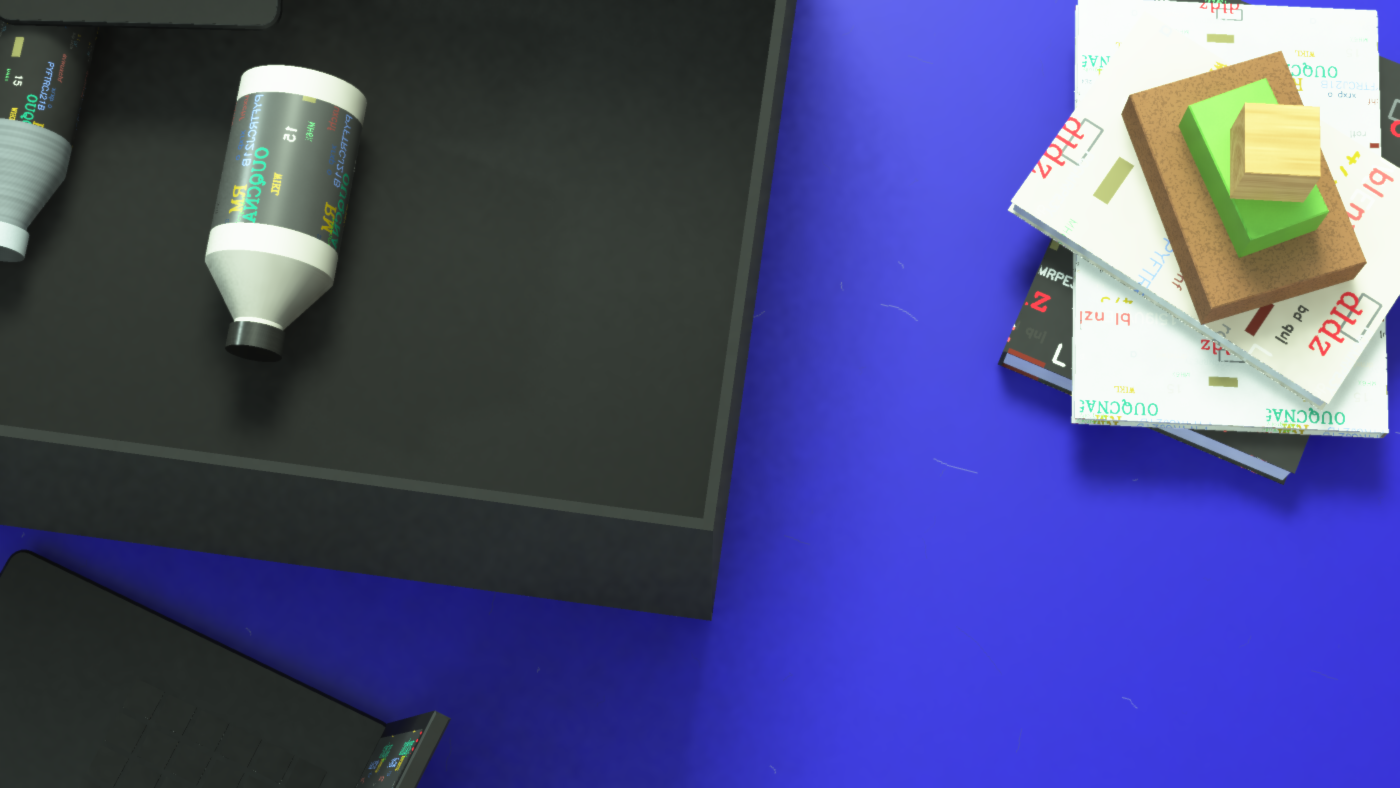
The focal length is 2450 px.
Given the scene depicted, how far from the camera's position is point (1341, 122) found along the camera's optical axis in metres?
1.33

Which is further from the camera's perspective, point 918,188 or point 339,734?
point 918,188

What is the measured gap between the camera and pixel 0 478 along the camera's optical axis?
1.19m

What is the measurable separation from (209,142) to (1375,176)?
63.3 centimetres

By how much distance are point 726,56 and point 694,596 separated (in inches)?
12.75

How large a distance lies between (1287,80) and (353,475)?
1.774ft

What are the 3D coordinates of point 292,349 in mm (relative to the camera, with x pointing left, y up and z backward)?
(221, 24, -1329)

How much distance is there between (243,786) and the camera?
125.6cm

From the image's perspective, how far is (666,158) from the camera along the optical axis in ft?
4.46

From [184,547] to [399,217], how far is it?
214 millimetres

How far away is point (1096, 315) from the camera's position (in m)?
1.30

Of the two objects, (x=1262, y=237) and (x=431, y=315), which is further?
(x=431, y=315)

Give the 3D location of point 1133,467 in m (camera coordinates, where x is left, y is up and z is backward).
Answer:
(-0.232, -0.039, -1.313)

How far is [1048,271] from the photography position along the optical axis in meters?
1.31

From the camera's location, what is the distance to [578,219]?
4.424 feet

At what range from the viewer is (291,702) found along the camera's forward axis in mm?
1268
